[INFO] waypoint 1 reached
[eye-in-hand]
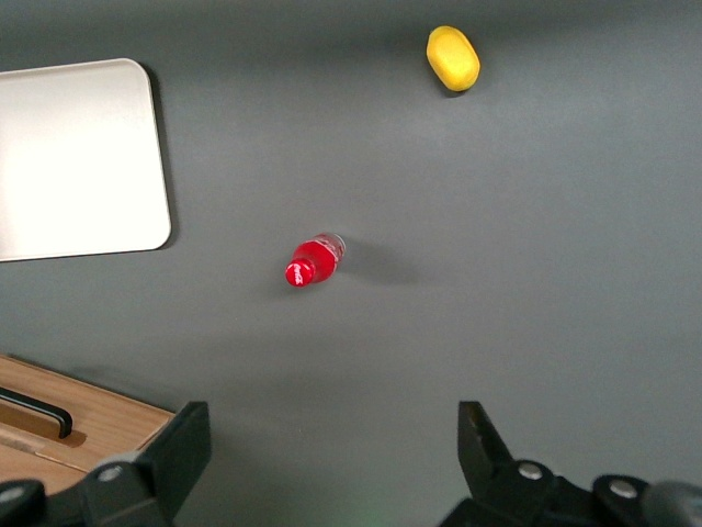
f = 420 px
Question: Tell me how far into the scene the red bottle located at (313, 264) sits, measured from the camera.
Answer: approx. 44.0 centimeters

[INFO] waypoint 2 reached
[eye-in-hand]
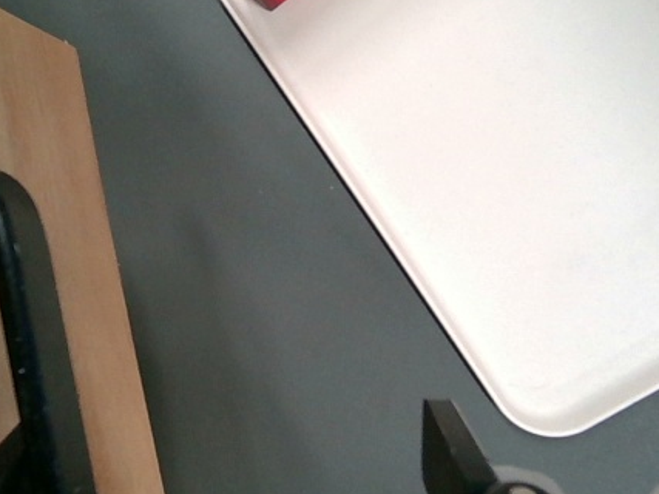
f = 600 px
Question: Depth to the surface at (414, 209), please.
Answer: approx. 37.6 centimeters

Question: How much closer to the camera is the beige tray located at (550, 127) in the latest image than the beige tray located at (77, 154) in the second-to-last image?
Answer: 25.5 centimeters

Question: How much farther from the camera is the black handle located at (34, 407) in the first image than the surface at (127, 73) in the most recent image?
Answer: 14.5 centimeters

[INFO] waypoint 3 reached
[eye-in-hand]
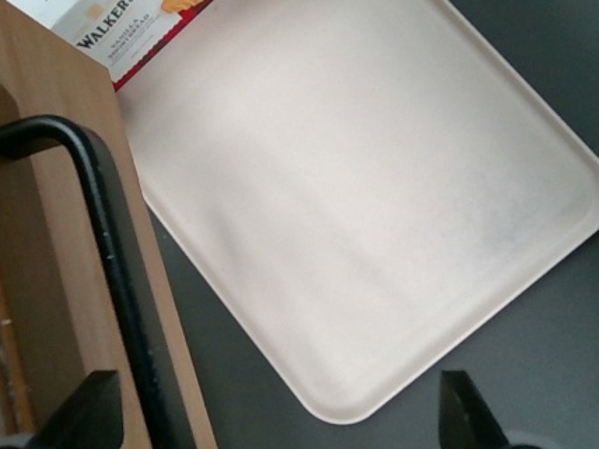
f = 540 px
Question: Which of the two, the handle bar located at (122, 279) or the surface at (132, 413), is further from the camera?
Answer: the surface at (132, 413)

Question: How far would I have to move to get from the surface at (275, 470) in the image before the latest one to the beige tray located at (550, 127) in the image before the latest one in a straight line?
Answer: approx. 28.0 centimeters

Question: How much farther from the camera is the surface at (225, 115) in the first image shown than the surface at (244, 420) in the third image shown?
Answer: 17.8 centimeters

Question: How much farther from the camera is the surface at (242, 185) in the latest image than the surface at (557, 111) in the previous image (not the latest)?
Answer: 5.5 centimeters

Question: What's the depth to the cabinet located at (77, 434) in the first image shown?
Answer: approx. 56.0 centimeters

